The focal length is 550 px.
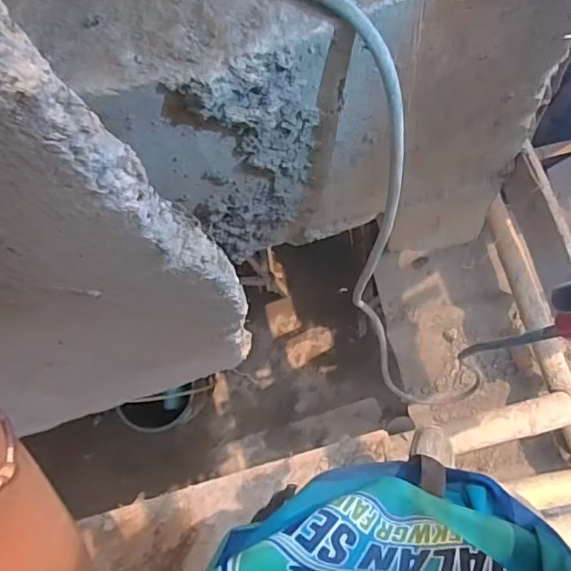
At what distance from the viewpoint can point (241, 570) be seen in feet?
1.046

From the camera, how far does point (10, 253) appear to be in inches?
10.10

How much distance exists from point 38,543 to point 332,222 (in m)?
0.475

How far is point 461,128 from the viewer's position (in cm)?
53.3

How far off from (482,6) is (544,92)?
20.0cm

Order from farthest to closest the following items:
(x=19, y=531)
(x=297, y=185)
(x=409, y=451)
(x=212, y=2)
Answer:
(x=409, y=451) → (x=297, y=185) → (x=212, y=2) → (x=19, y=531)

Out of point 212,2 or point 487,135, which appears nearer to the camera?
point 212,2

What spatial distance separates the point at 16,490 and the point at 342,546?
0.628 ft

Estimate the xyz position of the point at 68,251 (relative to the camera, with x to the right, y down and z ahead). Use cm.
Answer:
(-9.9, -1.7, 27.0)

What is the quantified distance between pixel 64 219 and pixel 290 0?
0.681 feet

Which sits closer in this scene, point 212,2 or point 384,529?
point 212,2

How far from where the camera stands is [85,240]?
265 millimetres

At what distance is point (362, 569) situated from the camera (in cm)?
34.2

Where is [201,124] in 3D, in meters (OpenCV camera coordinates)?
(-0.058, -0.117, 0.398)

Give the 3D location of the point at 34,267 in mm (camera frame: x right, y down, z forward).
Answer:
(-116, -10, 275)

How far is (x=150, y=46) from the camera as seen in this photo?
350mm

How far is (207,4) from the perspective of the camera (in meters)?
0.348

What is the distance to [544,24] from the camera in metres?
0.400

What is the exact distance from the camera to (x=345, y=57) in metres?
0.369

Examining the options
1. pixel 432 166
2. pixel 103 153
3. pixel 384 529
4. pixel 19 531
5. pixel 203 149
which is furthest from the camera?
pixel 432 166

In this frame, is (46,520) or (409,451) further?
(409,451)

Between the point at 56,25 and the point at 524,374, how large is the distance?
5.194ft

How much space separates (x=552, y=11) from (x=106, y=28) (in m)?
0.319
